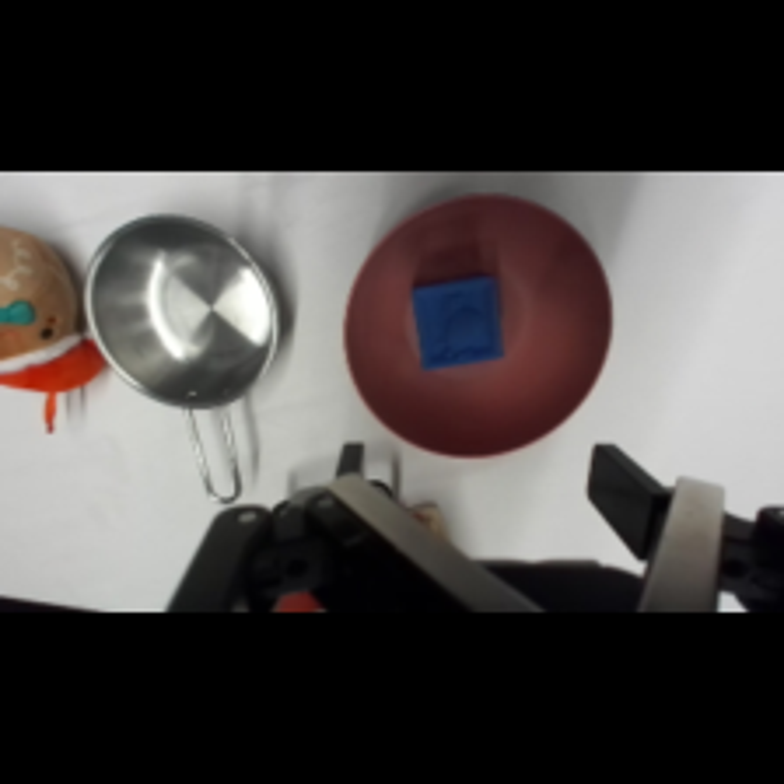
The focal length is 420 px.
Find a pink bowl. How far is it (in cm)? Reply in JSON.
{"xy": [551, 376], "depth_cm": 31.4}
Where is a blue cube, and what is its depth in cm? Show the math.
Position in the image: (456, 323)
Edges: (419, 329), (499, 316)
Span in the image = sqrt((499 - 419)**2 + (329 - 316)**2) = 81 px
Real span ~ 5.6 cm
Depth = focal length * real span / span in the image = 420 * 5.6 / 81 = 29.0 cm
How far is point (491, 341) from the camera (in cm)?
29.9
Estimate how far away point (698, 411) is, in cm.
35.2
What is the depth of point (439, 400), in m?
0.336
